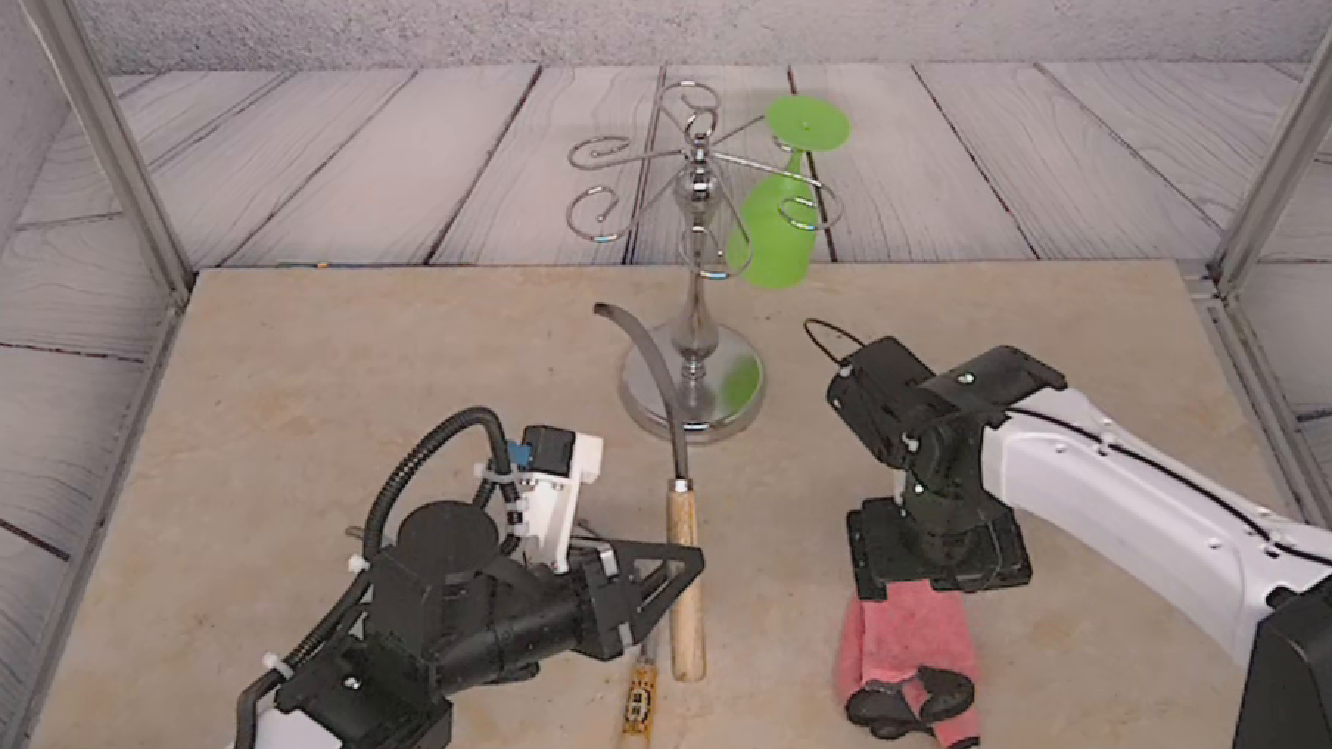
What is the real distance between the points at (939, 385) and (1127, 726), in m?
0.440
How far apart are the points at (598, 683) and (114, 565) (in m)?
0.459
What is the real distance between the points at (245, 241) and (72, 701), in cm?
52.3
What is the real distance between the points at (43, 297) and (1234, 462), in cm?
113.3
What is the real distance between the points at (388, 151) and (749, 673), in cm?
63.4
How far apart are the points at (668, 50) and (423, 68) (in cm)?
24.0
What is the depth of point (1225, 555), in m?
0.513
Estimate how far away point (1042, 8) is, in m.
1.036
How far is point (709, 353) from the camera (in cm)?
108.8
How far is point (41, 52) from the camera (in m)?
1.019
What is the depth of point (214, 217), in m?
1.212
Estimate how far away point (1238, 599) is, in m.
0.498
